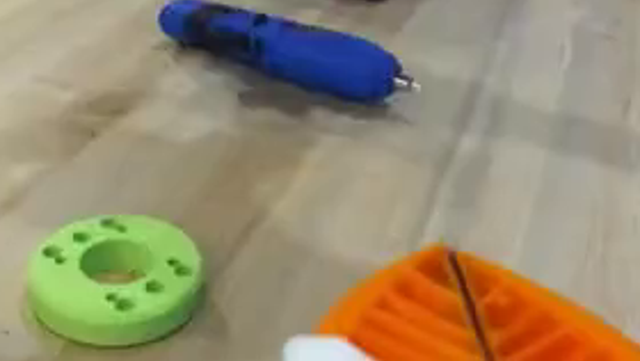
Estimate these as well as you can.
How far back from the lens is the lime-green disc at x=115, y=270?
=> 17.2 inches.
How far into the scene is the blue screwdriver at x=330, y=62, counting from the camera?
=> 23.6 inches.
I'm about to grab the lime-green disc at x=115, y=270. How wide is it?
=> 3.3 inches.
Jaw opening for the blue screwdriver at x=330, y=62?
=> 1.7 inches.
